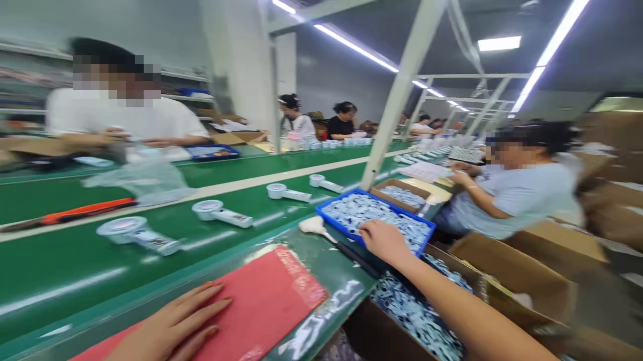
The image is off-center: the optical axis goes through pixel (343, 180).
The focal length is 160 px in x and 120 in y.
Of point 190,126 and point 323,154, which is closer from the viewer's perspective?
point 190,126

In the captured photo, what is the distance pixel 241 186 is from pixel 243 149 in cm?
59.5

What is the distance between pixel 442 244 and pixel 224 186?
1.352m

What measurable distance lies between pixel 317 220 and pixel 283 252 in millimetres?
129

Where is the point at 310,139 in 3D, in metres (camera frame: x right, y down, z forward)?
(-0.260, -0.431, 1.267)

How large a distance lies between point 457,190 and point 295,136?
1.252m

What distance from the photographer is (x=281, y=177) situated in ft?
2.364

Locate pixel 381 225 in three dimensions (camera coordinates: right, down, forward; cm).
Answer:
(8.7, 13.8, 36.4)

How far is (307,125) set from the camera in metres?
1.689

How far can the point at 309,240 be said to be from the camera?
43.2cm

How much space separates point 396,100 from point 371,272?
1.962 ft

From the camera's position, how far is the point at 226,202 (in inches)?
22.20

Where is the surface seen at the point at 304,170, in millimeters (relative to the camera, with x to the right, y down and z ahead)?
(-189, -63, 790)

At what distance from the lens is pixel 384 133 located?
51.8cm

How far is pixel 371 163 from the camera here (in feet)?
1.907

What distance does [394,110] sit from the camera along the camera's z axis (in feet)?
1.546

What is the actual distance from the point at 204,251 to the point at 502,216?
1129 mm

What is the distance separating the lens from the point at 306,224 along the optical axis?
45.2 centimetres

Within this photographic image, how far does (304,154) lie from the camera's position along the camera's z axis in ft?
4.123
